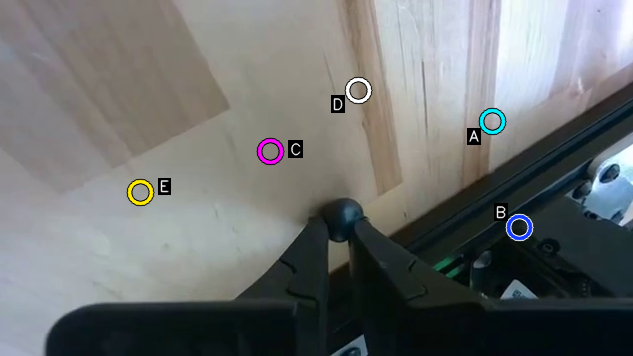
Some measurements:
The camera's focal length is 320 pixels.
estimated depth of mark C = 3.6 in
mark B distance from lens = 4.8 in
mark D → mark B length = 3.3 in
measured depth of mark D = 3.7 in
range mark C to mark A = 3.6 in
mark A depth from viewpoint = 5.0 in
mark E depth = 3.2 in
